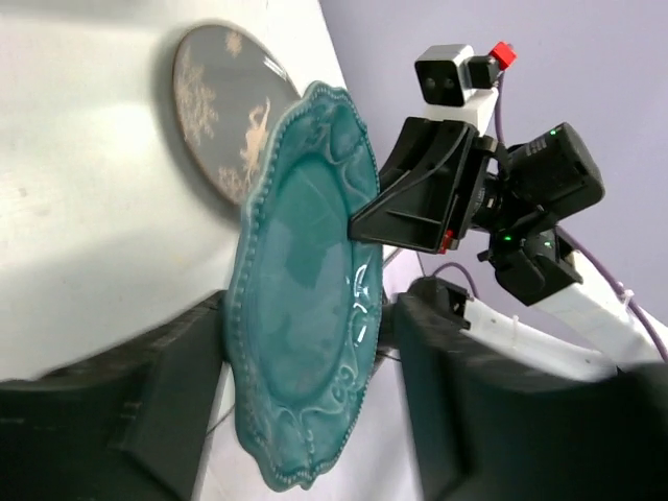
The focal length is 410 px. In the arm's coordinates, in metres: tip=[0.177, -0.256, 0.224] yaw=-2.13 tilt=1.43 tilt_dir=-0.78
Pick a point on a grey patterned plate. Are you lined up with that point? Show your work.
Grey patterned plate: at (233, 91)
Going straight down, the gripper lands at: (35, 354)
Offset right in the picture ≈ 0.103 m
Offset up in the picture ≈ 0.295 m
Picture right, in the arm's axes = (cos(yaw), sin(yaw)) = (cos(-2.13), sin(-2.13)) = (-0.531, -0.848)
Picture up, in the arm's axes = (-sin(yaw), cos(yaw)) = (0.848, -0.531)
Move = offset right × picture right + offset up × picture up = 0.103 × (-0.531, -0.848) + 0.295 × (0.848, -0.531) = (0.195, -0.244) m
Goal = tip + move = (0.177, -0.256) + (0.195, -0.244) = (0.372, -0.500) m
Length of the move = √(0.195² + (-0.244)²) = 0.312 m
Lined up (within 0.02 m)? 0.312 ≥ 0.02, so no
